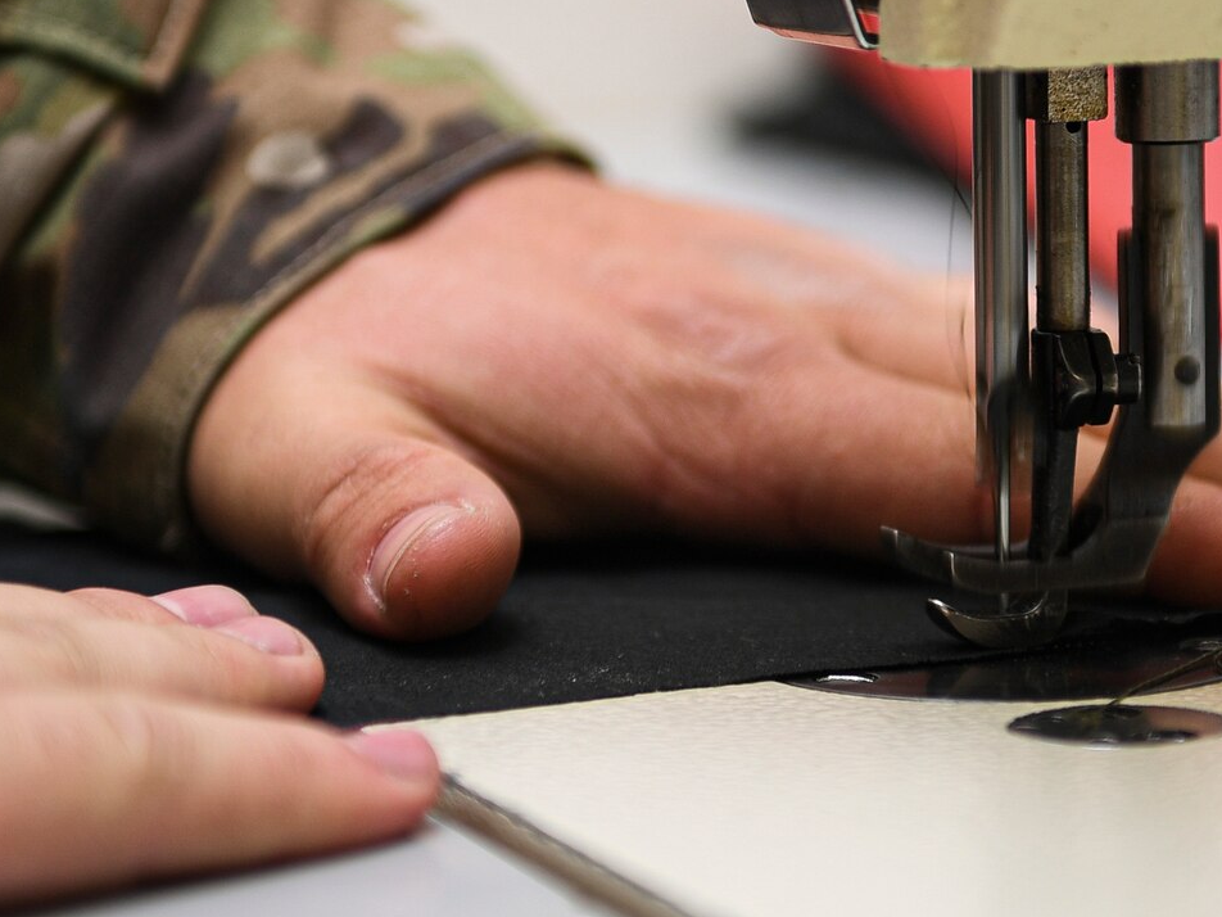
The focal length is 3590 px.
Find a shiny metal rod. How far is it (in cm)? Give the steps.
Pixel: (1000, 283)
Edges: (995, 72), (1005, 555)
Size in pixels = √((1005 − 995)² + (555 − 72)²) = 483 px
True size ≈ 6.2 cm
Distance from the camera = focal length × true size ÷ size in pixels = 3590 × 6.2 ÷ 483 = 46.1 cm
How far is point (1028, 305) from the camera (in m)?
0.465
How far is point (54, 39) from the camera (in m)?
0.576
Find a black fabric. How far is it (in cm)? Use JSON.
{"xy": [515, 645], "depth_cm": 47.7}
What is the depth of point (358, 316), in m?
0.555
